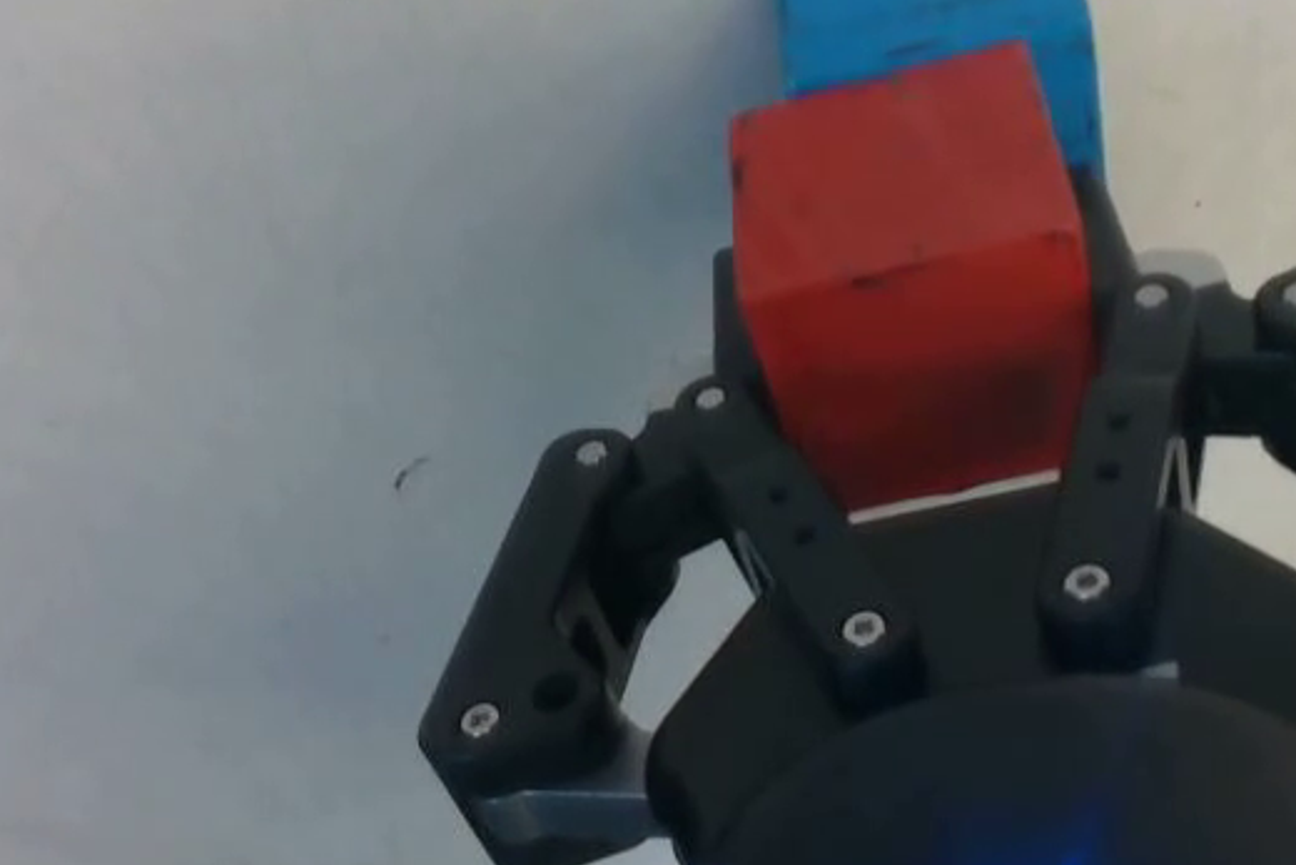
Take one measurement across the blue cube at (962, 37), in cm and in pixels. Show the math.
Physical size ≈ 5.0 cm
Edge pixels: (780, 54), (1093, 25)
Apparent size = sqrt((1093 - 780)^2 + (54 - 25)^2) = 314 px
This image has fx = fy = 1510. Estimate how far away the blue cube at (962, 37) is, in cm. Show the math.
Distance from the camera = focal length * physical size / apparent size = 1510 * 5.0 / 314 = 24.0 cm
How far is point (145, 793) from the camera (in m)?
0.48
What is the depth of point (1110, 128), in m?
0.31
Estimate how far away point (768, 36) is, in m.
0.29
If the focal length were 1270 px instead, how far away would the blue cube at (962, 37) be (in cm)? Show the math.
Distance from the camera = focal length * physical size / apparent size = 1270 * 5.0 / 314 = 20.2 cm
